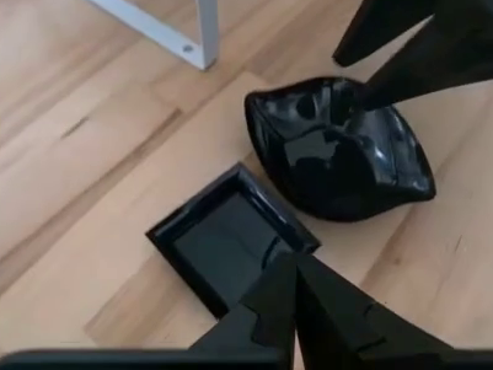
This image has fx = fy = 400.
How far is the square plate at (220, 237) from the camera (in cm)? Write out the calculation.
Physical size ≈ 6.4 cm
Edge pixels: (183, 278), (280, 203)
Size in pixels = √((280 - 183)² + (278 - 203)²) = 123 px
Depth = focal length · physical size / size in pixels = 400 · 6.4 / 123 = 20.8 cm
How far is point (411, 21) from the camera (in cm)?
22.2
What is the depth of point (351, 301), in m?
0.074
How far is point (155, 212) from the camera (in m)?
0.220
